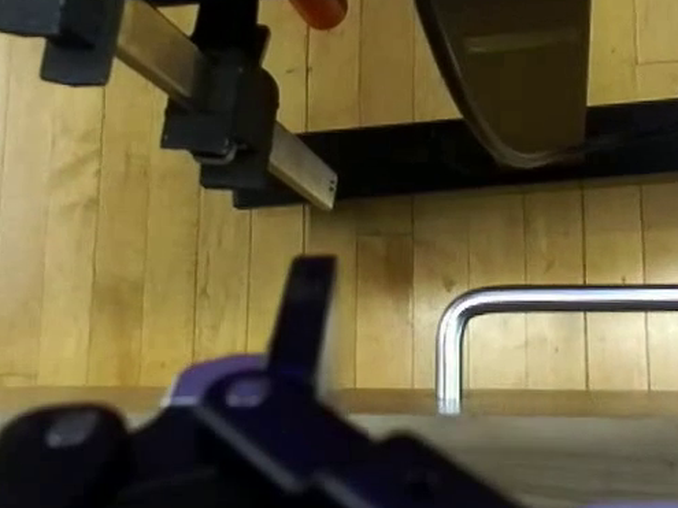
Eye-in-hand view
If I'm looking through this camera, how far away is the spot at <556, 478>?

20.4 cm

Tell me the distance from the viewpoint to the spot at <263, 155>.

32.5 cm

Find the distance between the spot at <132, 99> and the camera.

106.4 cm

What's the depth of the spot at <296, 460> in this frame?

10.3 cm

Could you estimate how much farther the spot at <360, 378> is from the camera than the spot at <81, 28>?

76.0 cm

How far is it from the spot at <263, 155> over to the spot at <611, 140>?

59.6 cm

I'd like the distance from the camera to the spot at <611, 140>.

85.6 cm

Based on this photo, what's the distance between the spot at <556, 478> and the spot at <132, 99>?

92.3 cm

